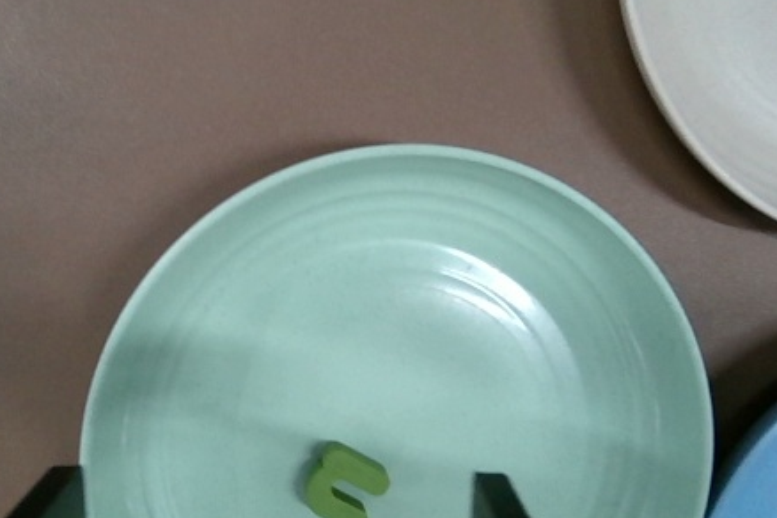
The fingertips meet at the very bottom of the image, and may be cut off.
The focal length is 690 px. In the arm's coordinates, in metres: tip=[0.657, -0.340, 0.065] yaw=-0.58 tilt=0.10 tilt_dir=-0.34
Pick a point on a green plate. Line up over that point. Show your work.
Green plate: pixel (430, 309)
Going straight down, the gripper lands at: (273, 423)
Gap right in the picture ≈ 0.052 m
Gap up in the picture ≈ 0.037 m
Picture right, in the arm's axes = (cos(yaw), sin(yaw)) = (cos(-0.58), sin(-0.58)) = (0.836, -0.548)
Picture up, in the arm's axes = (-sin(yaw), cos(yaw)) = (0.548, 0.836)
Move = gap right × picture right + gap up × picture up = 0.052 × (0.836, -0.548) + 0.037 × (0.548, 0.836) = (0.064, 0.002) m
Target = tip + move = (0.657, -0.340) + (0.064, 0.002) = (0.721, -0.338) m
Length of the move = √(0.064² + 0.002²) = 0.064 m
Lined up already (within 0.02 m)? 0.064 ≥ 0.02, so no
